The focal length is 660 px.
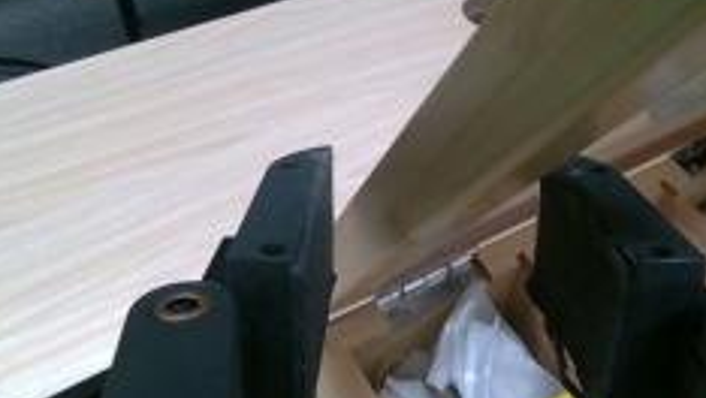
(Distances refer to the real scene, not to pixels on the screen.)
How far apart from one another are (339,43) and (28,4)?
4.663 ft

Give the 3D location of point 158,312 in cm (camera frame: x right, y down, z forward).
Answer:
(-2.1, 1.2, 7.1)

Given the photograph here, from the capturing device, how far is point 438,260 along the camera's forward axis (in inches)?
8.59

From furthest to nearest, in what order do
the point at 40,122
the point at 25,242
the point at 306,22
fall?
the point at 306,22 > the point at 40,122 > the point at 25,242

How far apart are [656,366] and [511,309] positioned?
155 millimetres

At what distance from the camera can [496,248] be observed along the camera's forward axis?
0.223m

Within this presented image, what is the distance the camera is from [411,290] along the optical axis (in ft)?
0.707

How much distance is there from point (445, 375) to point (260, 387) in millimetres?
124

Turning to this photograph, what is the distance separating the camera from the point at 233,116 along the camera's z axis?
14.96 inches

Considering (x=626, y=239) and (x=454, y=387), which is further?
(x=454, y=387)

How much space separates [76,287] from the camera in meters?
0.304

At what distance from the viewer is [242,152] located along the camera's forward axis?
36.0 centimetres

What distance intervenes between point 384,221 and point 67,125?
309mm

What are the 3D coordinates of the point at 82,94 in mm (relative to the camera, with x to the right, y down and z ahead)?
(-159, -62, 392)

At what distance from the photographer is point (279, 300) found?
76 mm

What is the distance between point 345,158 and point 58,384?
17.2cm

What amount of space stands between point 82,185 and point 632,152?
0.266m

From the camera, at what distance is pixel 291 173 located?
97 mm

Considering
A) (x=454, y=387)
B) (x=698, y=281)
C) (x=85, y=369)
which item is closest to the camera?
(x=698, y=281)

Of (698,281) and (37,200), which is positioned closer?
(698,281)

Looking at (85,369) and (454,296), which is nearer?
(454,296)

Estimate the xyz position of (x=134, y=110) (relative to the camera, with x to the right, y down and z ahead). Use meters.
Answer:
(-0.126, -0.052, 0.384)

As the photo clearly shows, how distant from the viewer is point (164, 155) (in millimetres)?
359
